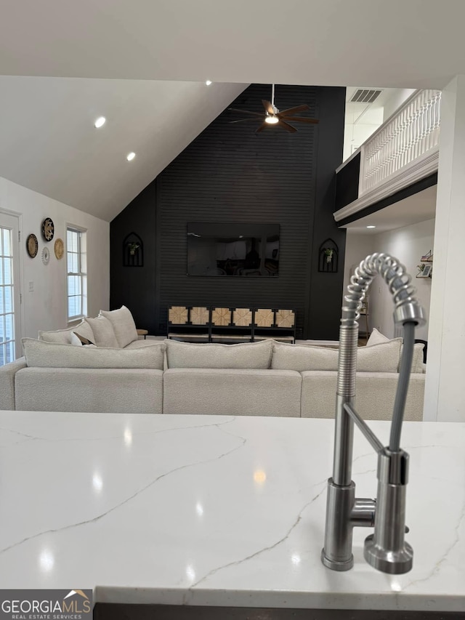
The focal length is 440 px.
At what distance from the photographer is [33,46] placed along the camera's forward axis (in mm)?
1936

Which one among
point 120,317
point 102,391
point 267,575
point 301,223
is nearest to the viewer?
point 267,575

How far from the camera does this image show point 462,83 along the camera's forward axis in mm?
2152

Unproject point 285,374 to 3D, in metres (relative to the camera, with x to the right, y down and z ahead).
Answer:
(0.33, 0.41, 2.80)

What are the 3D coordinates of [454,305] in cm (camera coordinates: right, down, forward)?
(111, -2, 221)

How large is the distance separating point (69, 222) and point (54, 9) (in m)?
4.99

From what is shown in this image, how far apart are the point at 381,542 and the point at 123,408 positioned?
232 centimetres

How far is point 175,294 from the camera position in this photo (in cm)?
843

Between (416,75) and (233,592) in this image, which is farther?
(416,75)

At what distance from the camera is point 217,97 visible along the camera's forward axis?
7254 mm

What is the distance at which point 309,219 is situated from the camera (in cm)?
834

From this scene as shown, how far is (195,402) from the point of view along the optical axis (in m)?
2.76

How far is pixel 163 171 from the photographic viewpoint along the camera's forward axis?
27.1 ft

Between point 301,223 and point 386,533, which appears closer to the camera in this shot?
point 386,533

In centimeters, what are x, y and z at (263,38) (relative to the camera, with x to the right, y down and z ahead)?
(13, -114, 184)

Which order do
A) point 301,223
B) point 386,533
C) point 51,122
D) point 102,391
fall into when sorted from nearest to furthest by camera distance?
point 386,533 → point 102,391 → point 51,122 → point 301,223

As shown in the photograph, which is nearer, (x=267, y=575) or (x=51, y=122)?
(x=267, y=575)

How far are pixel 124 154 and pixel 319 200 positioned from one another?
3.75m

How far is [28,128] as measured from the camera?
4.26 meters

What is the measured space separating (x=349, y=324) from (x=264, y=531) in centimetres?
42

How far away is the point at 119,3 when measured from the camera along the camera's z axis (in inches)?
64.3

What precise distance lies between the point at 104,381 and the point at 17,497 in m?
1.84

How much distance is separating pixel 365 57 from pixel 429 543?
6.51ft
